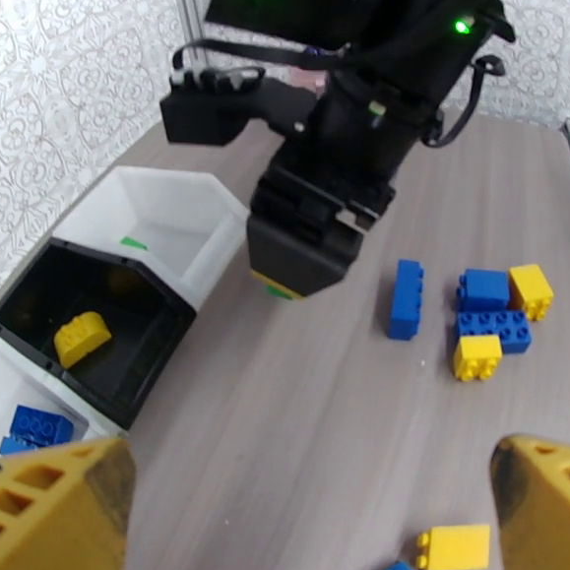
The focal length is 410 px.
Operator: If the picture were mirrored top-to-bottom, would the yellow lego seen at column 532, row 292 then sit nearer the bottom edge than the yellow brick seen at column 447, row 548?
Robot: Yes.
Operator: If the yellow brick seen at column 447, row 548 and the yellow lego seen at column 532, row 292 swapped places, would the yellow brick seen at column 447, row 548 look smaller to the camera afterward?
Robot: Yes.
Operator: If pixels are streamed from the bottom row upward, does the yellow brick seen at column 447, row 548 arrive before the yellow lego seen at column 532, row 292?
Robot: Yes.
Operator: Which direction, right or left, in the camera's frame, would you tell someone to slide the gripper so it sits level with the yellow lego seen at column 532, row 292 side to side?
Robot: Right.
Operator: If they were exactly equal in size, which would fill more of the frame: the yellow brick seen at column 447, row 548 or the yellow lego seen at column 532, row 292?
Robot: The yellow brick.
